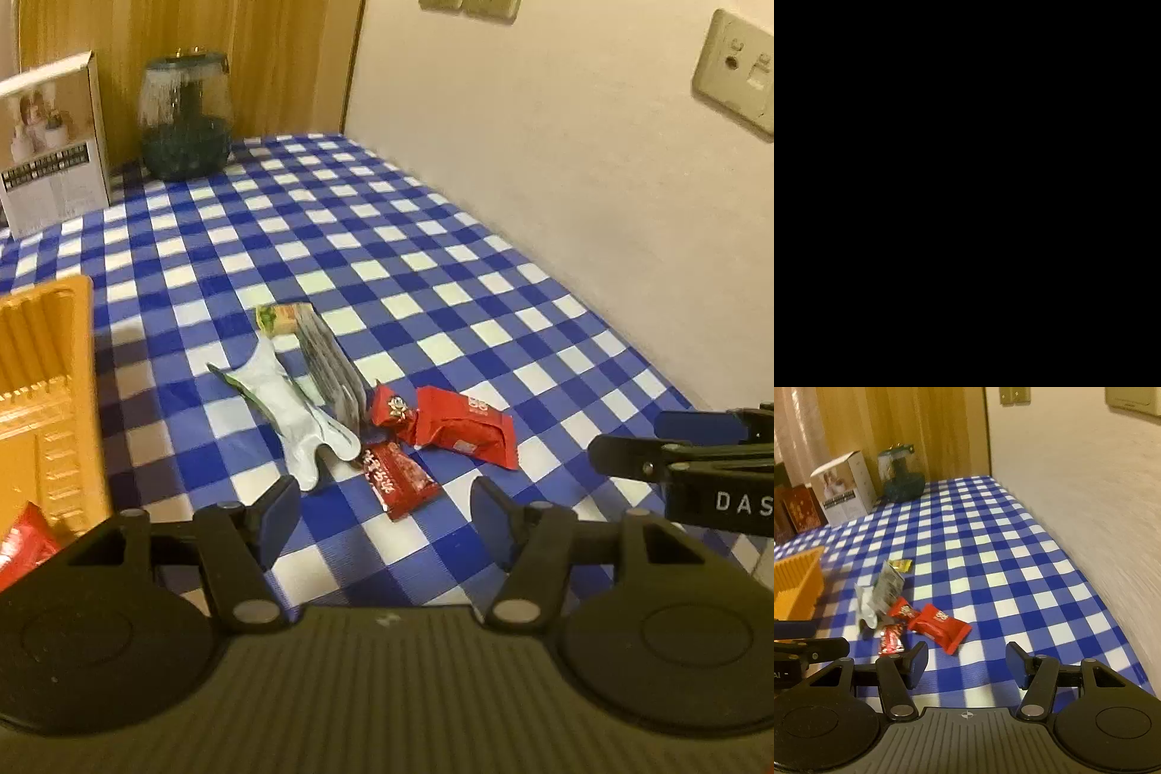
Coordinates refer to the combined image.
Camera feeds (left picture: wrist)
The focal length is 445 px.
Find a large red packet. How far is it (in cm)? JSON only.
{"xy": [461, 426], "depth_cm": 26.3}
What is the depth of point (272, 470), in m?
0.247
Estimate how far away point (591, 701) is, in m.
0.040
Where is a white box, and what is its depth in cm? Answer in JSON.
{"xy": [50, 145], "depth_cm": 32.6}
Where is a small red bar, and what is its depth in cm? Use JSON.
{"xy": [395, 479], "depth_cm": 24.0}
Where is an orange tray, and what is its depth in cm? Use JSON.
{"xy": [12, 392], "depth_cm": 24.0}
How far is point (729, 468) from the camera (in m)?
0.109
